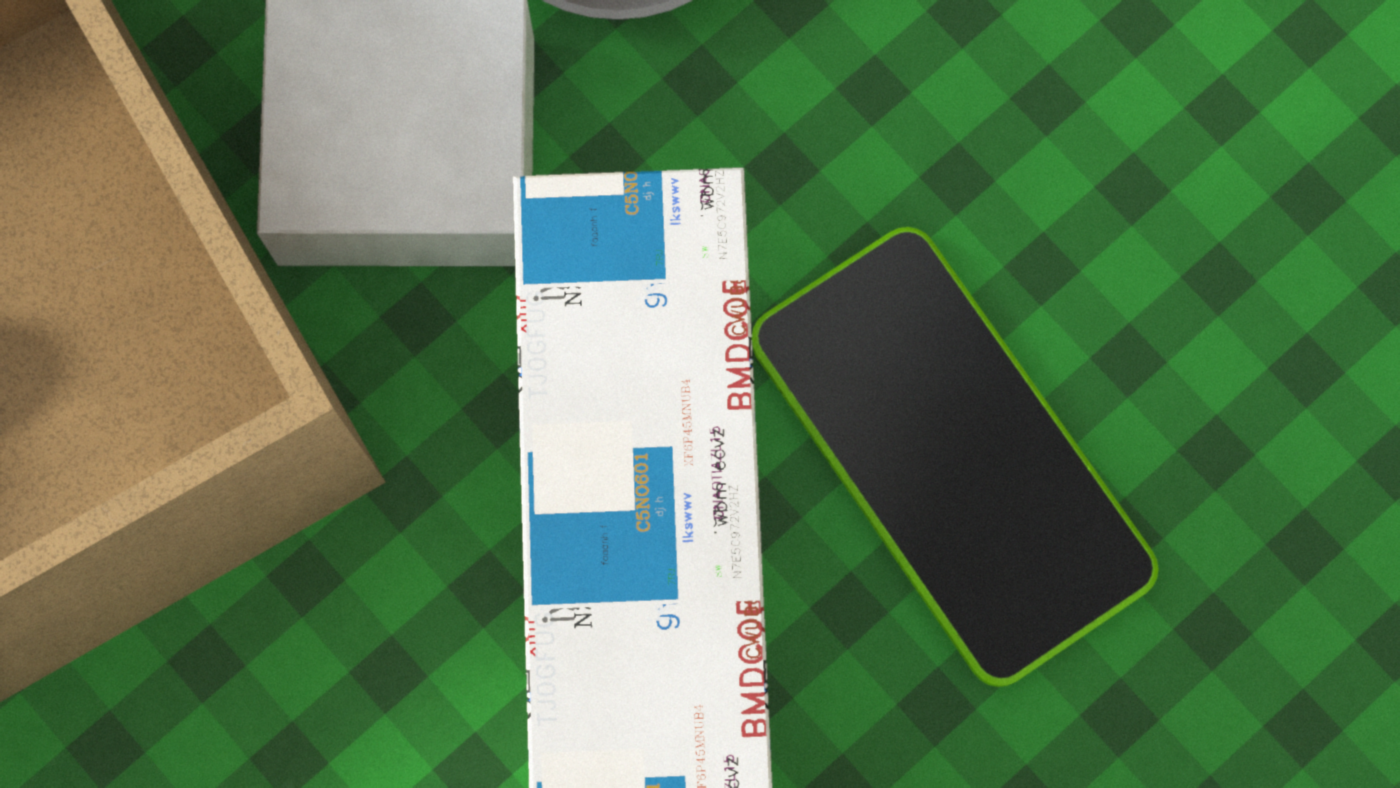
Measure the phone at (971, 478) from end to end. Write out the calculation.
Physical size ≈ 14.1 cm
Edge pixels: (829, 272), (1080, 637)
Size in the image = √((1080 − 829)² + (637 − 272)²) = 443 px
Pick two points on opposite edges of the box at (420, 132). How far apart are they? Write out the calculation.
Physical size ≈ 8.5 cm
Edge pixels: (261, 132), (532, 132)
Size in the image = 532 − 261 = 271 px
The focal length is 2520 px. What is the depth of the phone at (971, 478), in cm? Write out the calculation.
Distance from the camera = focal length × physical size ÷ size in the image = 2520 × 14.1 ÷ 443 = 80.2 cm
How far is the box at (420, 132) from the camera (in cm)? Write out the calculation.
Distance from the camera = focal length × physical size ÷ size in the image = 2520 × 8.5 ÷ 271 = 79.0 cm
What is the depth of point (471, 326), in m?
0.82
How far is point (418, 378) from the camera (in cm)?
81.4
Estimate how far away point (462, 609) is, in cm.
79.8
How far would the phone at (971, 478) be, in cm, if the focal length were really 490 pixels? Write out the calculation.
Distance from the camera = focal length × physical size ÷ size in the image = 490 × 14.1 ÷ 443 = 15.6 cm
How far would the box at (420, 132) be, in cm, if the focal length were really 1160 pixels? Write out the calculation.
Distance from the camera = focal length × physical size ÷ size in the image = 1160 × 8.5 ÷ 271 = 36.4 cm
